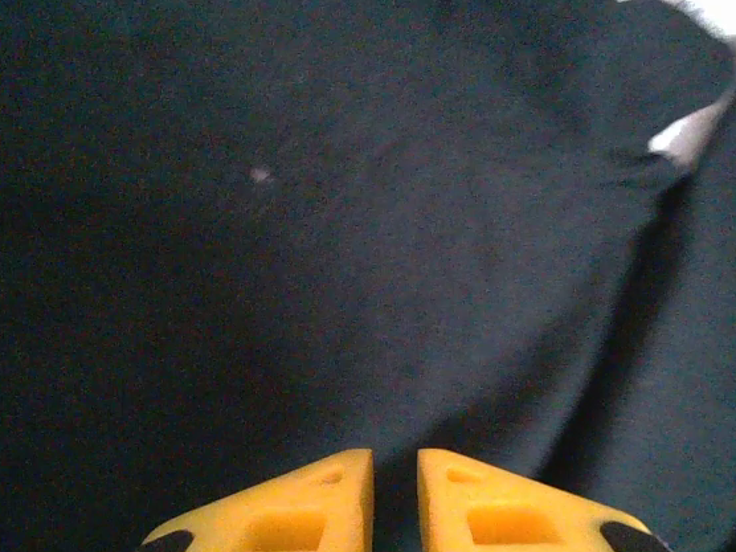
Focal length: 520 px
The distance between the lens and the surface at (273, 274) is 12 centimetres.
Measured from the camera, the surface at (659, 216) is 18 centimetres away.
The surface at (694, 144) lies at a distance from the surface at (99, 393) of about 21 centimetres.
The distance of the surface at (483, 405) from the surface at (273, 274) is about 6 centimetres.
